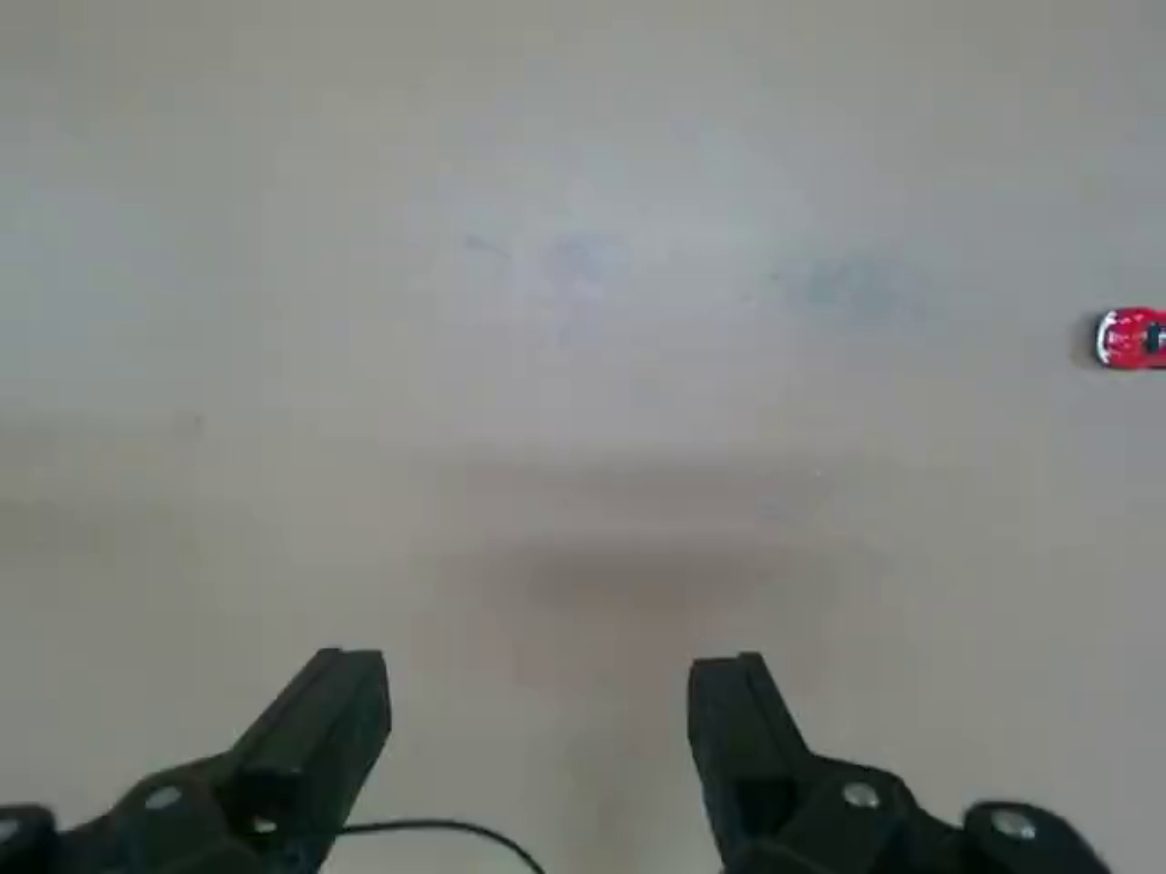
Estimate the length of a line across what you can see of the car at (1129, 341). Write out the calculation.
Physical size: about 4.8 cm
Edge pixels: (1129, 308), (1129, 370)
Size in the image = 370 - 308 = 62 px
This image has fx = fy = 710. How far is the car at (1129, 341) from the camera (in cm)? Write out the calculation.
Depth = focal length * physical size / size in the image = 710 * 4.8 / 62 = 55.0 cm
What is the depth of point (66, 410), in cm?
60.1
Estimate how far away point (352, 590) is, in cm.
61.2
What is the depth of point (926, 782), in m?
0.61
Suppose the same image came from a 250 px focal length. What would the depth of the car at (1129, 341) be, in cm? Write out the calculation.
Depth = focal length * physical size / size in the image = 250 * 4.8 / 62 = 19.4 cm
